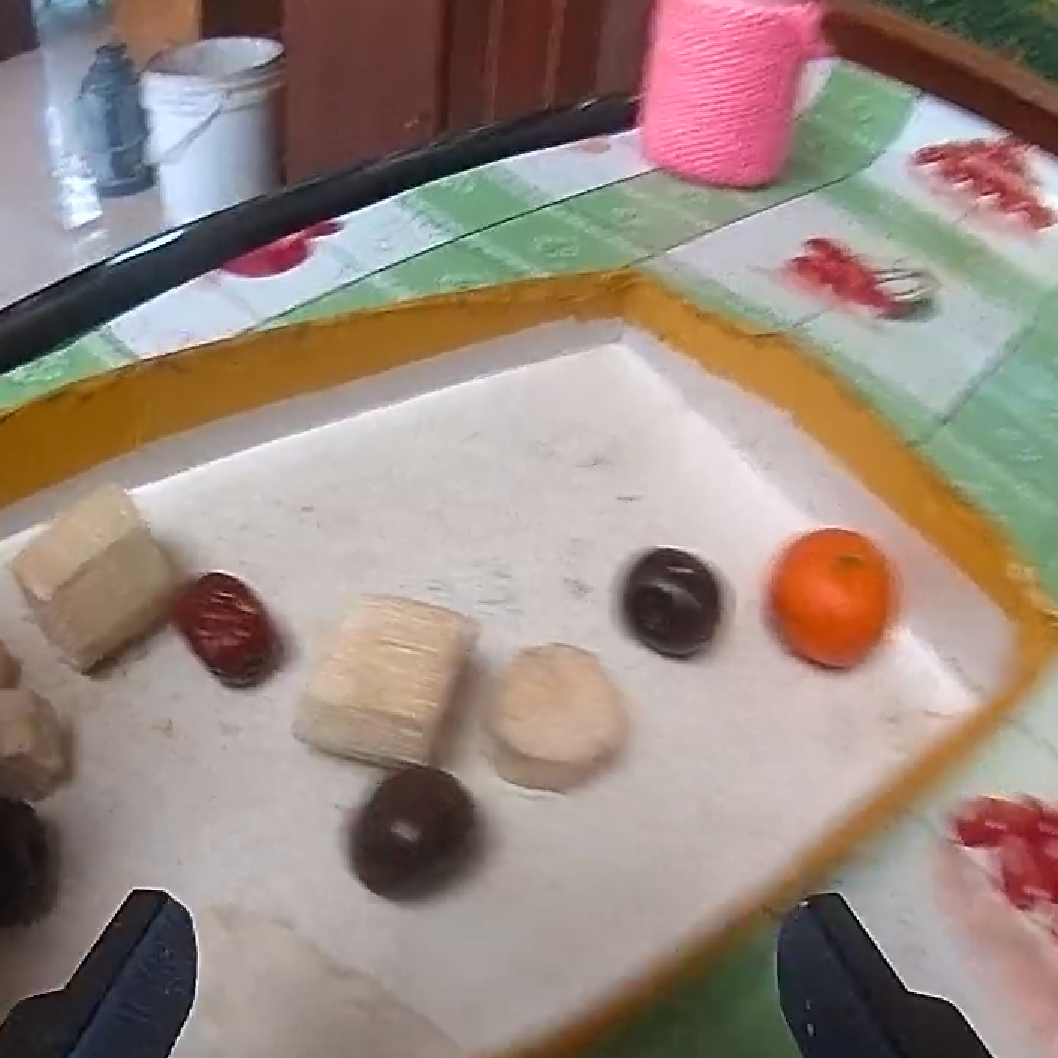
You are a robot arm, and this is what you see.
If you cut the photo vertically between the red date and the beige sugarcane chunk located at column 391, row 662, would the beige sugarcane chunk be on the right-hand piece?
Yes.
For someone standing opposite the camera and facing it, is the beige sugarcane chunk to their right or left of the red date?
Left.
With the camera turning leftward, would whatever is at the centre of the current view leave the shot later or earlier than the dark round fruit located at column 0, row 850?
Earlier.
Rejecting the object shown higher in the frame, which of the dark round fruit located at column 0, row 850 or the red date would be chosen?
The dark round fruit.
